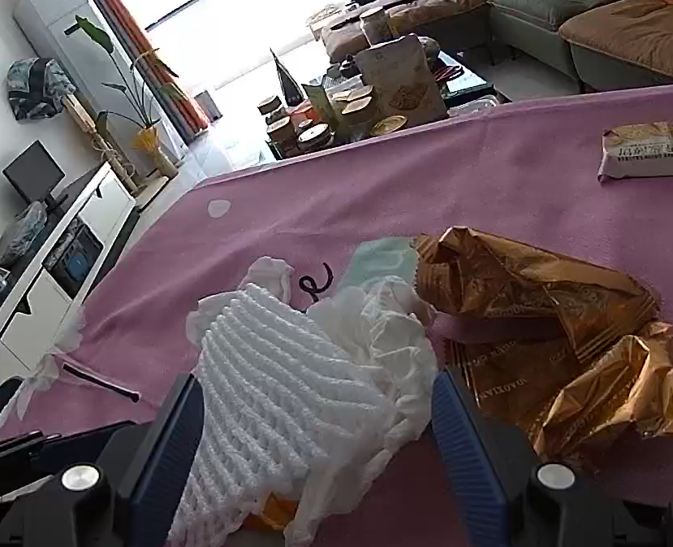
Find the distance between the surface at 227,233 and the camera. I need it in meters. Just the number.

0.391

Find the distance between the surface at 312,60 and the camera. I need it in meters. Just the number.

3.697

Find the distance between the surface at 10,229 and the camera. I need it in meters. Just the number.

2.141

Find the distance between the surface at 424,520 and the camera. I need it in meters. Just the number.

0.156

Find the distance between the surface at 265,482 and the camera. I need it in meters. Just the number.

0.155

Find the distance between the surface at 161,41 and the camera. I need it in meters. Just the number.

4.154

